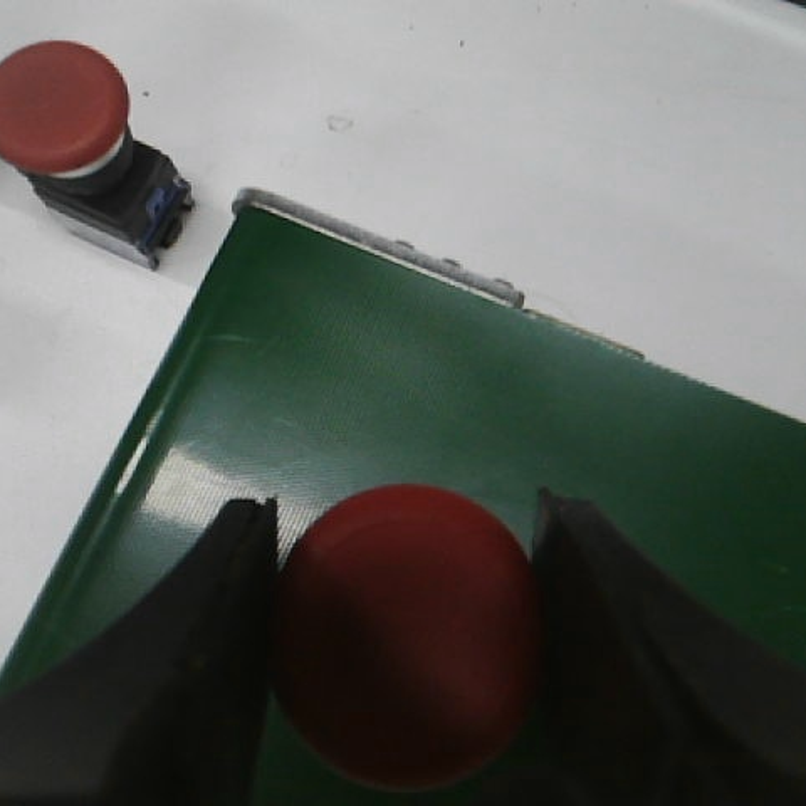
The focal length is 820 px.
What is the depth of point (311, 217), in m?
0.213
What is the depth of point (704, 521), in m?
0.196
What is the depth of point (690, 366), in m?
0.279
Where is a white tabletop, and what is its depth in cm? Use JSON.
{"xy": [654, 167], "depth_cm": 29.8}
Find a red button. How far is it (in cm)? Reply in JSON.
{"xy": [408, 630], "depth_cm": 11.1}
